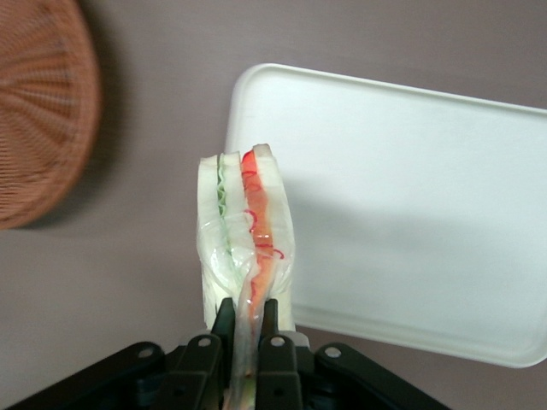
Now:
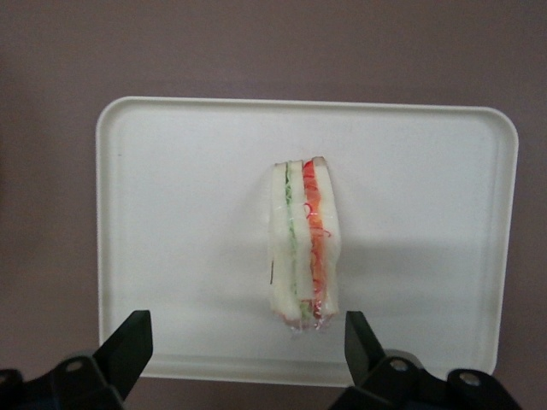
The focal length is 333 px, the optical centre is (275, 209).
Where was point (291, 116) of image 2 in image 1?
[418, 104]
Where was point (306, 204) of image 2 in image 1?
moved
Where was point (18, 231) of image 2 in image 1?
[150, 172]
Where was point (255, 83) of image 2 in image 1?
[389, 67]
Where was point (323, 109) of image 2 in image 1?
[449, 101]
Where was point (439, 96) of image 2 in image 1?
out of view
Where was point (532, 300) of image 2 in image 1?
out of view
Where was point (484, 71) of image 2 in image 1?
out of view
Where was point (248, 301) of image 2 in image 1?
[343, 261]
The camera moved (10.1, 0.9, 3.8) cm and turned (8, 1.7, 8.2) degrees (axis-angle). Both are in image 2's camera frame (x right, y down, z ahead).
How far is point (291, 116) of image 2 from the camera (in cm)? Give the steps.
Match in image 1: (418, 104)
Lens distortion: small
With the camera's turn undone = (418, 104) rotated by (-8, -1.7, -8.2) degrees = (389, 137)
Disparity in x = 389 - 291 = 98 px
Pixels from centre = 389 - 275 = 114 px
Depth = (focal length * move right - pixels from centre * move ahead) / disparity = (333 * 10.1 - 114 * 3.8) / 98 = (3363.3 - 433.2) / 98 = 2930.1 / 98 = 29.9 cm
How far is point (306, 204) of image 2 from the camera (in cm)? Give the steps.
Match in image 1: it moved, so can't triangulate
Depth by eye ~ 27.2 cm
